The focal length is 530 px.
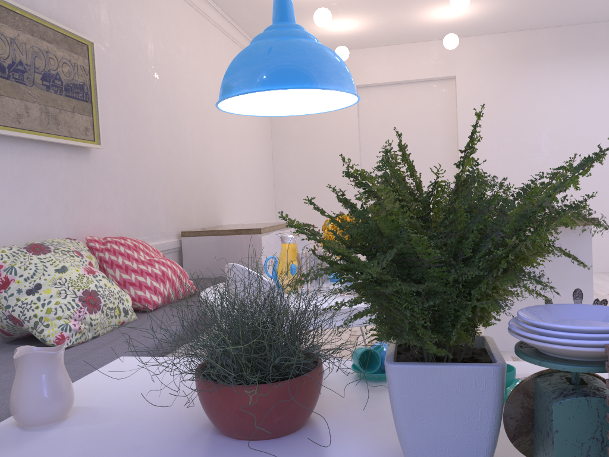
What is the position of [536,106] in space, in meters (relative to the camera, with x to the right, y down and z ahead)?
(2.78, -1.46, 6.32)

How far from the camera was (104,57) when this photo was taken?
328 centimetres

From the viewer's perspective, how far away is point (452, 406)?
72cm

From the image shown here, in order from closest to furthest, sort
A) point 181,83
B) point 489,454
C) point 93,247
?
point 489,454, point 93,247, point 181,83

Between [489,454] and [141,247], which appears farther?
[141,247]

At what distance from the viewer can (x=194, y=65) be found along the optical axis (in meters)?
4.62

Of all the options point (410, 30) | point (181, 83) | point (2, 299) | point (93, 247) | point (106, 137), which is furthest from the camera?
point (410, 30)

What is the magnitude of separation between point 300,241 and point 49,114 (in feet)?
5.38

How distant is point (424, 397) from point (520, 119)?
6331 millimetres

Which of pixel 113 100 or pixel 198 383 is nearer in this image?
pixel 198 383

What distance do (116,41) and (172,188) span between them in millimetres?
1158

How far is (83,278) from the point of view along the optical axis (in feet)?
7.61

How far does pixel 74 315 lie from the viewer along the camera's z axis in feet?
7.10

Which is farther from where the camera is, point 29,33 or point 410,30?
point 410,30

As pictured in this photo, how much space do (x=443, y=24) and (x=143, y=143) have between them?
3899 mm

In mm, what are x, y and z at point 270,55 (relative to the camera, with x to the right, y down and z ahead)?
(-117, -604, 1843)

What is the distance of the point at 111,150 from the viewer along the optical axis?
3.31 metres

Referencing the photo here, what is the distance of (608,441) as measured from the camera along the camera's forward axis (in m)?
0.60

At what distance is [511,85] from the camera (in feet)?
20.9

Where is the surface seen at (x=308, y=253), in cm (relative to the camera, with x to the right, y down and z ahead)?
(2, 11, 227)

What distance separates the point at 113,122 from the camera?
3.35 meters

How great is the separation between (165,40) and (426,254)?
154 inches

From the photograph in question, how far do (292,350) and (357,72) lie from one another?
6.28 metres
